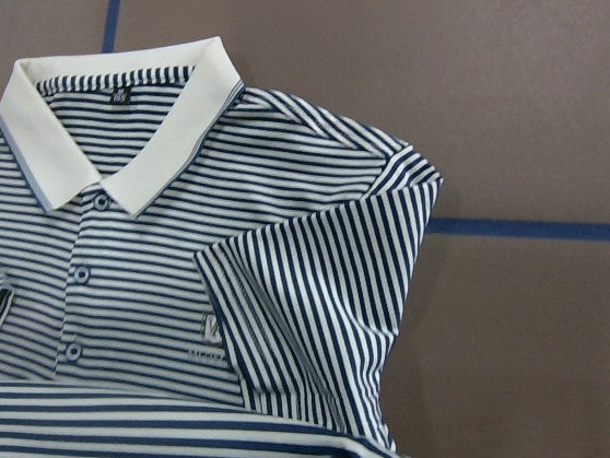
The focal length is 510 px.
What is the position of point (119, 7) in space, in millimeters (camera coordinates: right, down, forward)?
(-139, -166, 376)

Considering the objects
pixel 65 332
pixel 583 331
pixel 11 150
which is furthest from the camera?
pixel 11 150

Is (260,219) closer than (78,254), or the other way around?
(260,219)

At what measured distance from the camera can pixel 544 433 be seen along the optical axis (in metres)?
0.27

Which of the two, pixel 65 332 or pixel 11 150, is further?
pixel 11 150

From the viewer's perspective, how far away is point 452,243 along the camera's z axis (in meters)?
0.30

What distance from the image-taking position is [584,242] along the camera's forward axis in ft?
0.92

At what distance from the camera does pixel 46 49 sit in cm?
38.4

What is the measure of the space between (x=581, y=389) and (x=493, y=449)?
0.185 ft

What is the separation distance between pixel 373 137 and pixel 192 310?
0.16 metres

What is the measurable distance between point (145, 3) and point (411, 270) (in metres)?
0.27

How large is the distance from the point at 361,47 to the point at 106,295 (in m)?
0.23

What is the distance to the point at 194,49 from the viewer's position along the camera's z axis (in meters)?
0.35

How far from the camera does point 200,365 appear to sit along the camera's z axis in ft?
1.01

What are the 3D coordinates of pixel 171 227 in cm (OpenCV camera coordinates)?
(-8.7, -0.1, 33.2)

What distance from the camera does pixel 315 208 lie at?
1.011 ft

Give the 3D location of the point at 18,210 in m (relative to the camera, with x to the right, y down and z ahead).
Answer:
(-0.202, -0.013, 0.360)

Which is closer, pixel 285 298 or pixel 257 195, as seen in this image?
pixel 285 298

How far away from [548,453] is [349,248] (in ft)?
0.49

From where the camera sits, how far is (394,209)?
0.28 meters

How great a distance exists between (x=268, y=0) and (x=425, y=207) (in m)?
0.19

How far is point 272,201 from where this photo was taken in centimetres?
31.7

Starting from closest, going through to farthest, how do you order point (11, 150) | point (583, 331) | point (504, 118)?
point (583, 331) < point (504, 118) < point (11, 150)
